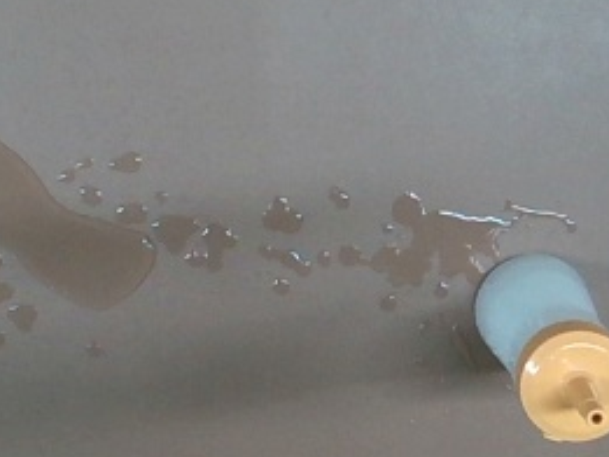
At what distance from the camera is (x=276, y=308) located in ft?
1.876

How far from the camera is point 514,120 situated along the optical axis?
53.9cm

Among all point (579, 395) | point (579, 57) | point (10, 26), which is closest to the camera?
point (579, 395)

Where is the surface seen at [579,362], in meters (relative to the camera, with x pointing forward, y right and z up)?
(0.395, 0.123, -0.060)

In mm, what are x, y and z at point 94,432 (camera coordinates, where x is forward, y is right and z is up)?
(598, -138, -135)

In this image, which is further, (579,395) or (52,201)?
(52,201)

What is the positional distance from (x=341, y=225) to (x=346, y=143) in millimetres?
50

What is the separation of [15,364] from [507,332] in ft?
1.052

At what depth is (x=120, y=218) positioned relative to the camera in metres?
0.575

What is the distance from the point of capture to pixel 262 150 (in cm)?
55.9

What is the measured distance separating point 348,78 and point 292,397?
0.671 ft

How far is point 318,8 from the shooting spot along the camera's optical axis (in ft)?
1.781

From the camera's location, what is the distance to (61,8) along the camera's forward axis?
560 mm

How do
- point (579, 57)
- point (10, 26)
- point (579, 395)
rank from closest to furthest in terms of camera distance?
point (579, 395) < point (579, 57) < point (10, 26)

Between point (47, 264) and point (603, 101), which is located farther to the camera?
point (47, 264)

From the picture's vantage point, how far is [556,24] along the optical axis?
529mm

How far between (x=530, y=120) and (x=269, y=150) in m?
0.159

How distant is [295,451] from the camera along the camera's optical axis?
585mm

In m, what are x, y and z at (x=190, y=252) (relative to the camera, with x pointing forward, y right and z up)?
(0.573, -0.071, -0.016)

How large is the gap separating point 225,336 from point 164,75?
16.6 centimetres

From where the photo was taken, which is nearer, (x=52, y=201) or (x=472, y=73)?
(x=472, y=73)

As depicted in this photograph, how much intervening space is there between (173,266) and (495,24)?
24.6 cm

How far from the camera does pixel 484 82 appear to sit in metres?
0.538
